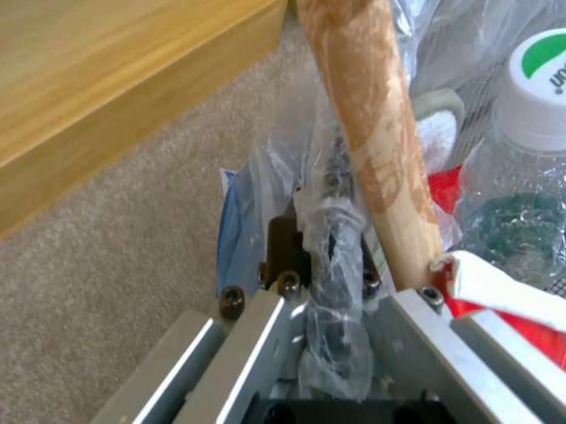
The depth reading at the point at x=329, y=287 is 10 centimetres.
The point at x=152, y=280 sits 37 centimetres from the camera.
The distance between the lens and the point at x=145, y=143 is 41 centimetres.
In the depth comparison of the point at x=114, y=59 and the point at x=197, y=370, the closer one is the point at x=197, y=370.
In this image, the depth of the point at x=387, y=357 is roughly 9 centimetres.
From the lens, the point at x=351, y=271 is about 10 centimetres away.
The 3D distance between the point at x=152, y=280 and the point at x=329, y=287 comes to 33 centimetres.
